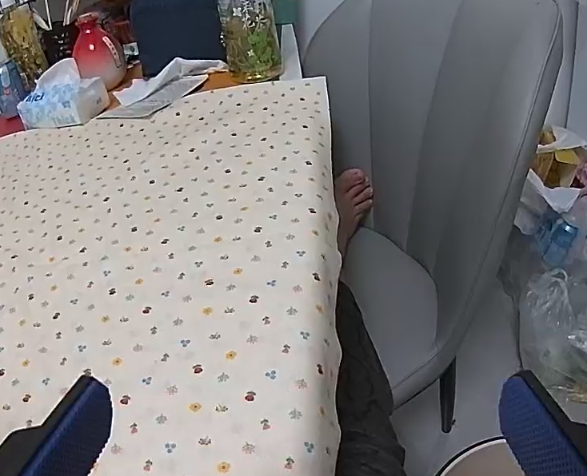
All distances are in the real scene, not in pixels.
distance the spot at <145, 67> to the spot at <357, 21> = 0.379 m
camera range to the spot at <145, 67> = 0.814 m
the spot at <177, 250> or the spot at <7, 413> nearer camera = the spot at <7, 413>
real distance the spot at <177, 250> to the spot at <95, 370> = 0.142 m
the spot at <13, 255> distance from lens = 0.472 m
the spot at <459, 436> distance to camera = 0.989 m
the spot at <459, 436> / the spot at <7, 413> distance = 0.947 m
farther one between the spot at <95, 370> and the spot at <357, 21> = the spot at <357, 21>
